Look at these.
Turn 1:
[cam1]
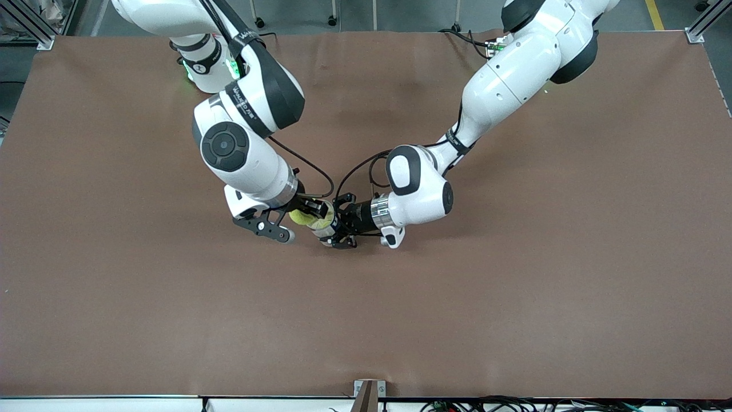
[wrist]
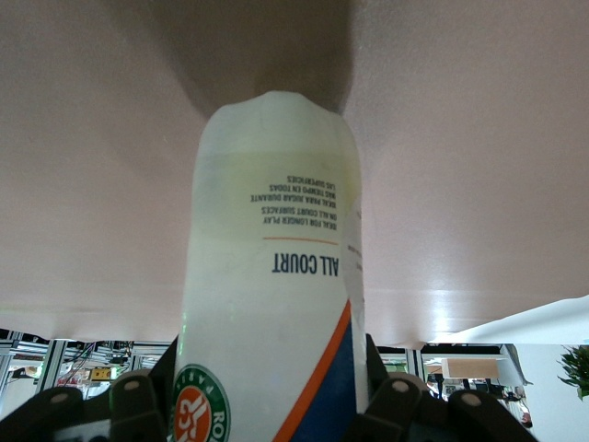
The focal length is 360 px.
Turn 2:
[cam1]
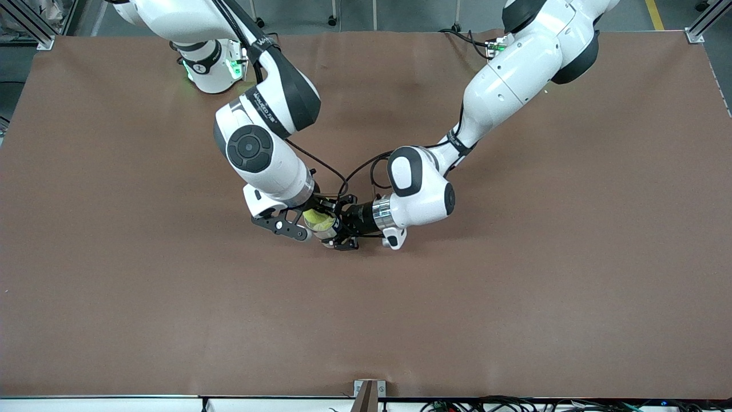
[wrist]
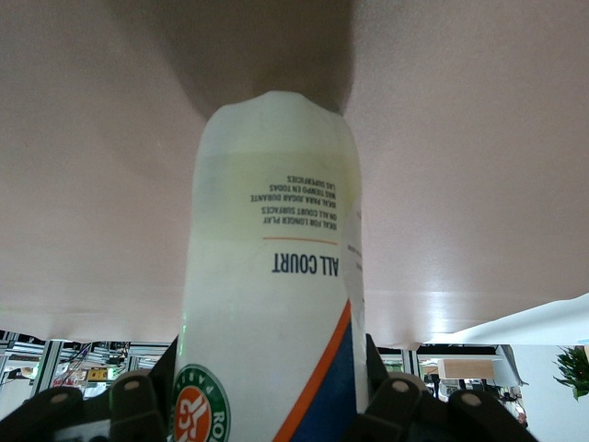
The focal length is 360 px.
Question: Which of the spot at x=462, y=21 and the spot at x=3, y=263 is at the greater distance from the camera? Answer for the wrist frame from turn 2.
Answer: the spot at x=3, y=263

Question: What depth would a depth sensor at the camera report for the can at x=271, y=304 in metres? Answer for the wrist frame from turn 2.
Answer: 0.112 m

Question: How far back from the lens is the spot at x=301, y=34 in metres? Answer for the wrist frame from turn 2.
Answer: 0.134 m

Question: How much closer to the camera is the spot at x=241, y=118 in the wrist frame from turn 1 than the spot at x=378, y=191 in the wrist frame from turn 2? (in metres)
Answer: 0.105 m

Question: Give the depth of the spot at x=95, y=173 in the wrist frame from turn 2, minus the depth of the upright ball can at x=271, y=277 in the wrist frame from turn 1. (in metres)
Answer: 0.110 m

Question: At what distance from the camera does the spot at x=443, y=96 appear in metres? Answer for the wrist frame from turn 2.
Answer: 0.160 m

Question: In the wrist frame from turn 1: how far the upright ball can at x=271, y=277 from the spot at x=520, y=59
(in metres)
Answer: 0.132 m

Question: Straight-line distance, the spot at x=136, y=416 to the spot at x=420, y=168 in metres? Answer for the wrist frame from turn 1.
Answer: 0.188 m

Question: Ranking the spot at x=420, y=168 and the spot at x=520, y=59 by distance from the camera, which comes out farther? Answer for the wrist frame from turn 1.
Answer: the spot at x=420, y=168

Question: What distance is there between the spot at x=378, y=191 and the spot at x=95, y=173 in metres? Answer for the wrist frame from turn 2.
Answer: 0.183 m

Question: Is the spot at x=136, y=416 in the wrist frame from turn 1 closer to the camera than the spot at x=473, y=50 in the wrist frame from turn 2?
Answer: yes

